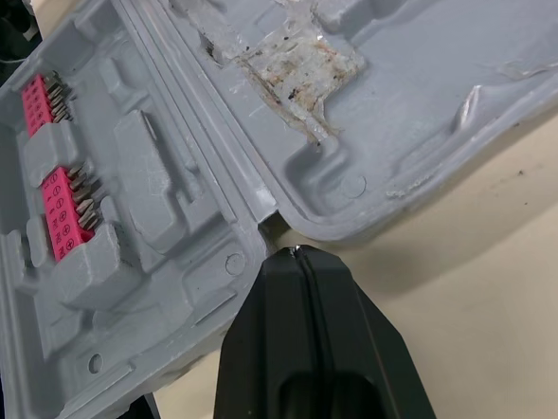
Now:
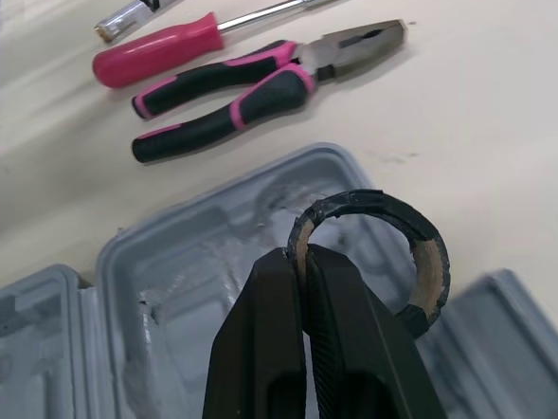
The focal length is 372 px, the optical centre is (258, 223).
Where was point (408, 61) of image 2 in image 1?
out of view
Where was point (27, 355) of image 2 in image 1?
[96, 72]
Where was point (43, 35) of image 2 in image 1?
out of view
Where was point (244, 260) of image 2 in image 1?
out of view
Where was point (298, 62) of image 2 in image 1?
out of view
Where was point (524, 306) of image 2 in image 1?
out of view
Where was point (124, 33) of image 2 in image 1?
out of view
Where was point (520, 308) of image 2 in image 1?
out of view
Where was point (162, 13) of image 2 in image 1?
out of view
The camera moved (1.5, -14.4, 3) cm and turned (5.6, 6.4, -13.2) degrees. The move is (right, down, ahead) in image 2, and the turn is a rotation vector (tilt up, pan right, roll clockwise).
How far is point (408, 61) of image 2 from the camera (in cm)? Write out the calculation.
In image 1: out of view, so can't triangulate
Estimated depth ≈ 19.7 cm
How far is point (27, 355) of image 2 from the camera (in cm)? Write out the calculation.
In image 1: (96, 72)
Lens distortion: small
With the camera's turn undone = (96, 72) rotated by (-5.6, -6.4, 13.2) degrees = (88, 69)
Disparity in y = 69 − 355 = -286 px
Pixels from centre = 69 − 223 = -154 px
Depth = (focal length × move down − pixels from centre × move ahead) / disparity = (372 × (-14.4) − (-154) × 3) / (-286) = (-5356.8 − (-462)) / (-286) = -4894.8 / (-286) = 17.1 cm
